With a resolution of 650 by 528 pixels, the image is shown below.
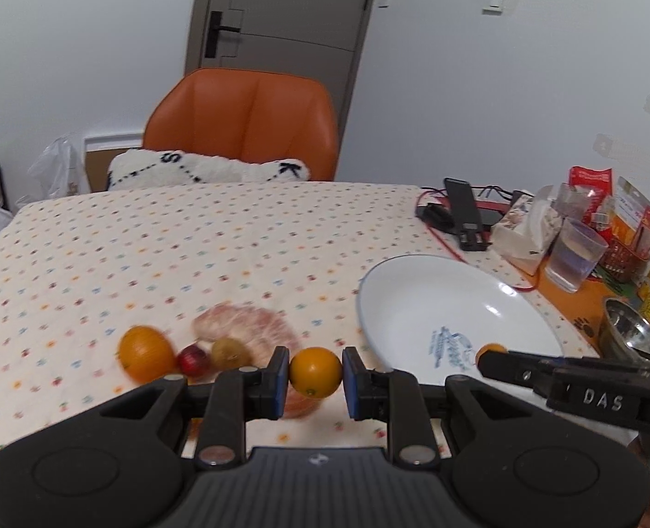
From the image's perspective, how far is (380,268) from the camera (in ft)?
1.033

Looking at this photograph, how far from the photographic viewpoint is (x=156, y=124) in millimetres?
702

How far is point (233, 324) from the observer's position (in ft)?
0.826

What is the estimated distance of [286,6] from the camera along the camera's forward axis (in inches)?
51.37

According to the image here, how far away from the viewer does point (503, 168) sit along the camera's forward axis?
3.206 feet

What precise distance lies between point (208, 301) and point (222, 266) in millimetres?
55

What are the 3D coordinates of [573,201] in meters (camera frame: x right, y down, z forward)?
(0.509, -0.132, 0.558)

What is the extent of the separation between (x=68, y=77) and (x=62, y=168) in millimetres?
455

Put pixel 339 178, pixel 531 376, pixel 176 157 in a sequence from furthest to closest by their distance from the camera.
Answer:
pixel 339 178 > pixel 176 157 > pixel 531 376

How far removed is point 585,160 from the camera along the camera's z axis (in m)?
0.703

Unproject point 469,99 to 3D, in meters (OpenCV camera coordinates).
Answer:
(0.518, -0.593, 1.047)

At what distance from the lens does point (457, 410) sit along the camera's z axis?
3.23 inches

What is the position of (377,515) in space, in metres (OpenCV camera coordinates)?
(0.009, 0.040, 0.043)

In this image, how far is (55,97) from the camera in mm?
1081

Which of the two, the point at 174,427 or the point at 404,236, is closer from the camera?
the point at 174,427

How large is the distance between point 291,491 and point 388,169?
158.2cm

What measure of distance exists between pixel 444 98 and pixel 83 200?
4.058 ft

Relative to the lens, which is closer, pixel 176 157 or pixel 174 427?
pixel 174 427

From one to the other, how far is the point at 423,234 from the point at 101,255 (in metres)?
0.423

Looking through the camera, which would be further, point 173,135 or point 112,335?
point 173,135

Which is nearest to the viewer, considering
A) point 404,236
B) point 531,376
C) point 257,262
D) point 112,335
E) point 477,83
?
point 531,376

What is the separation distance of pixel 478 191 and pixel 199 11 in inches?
55.15

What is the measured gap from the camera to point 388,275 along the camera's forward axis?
0.319 metres
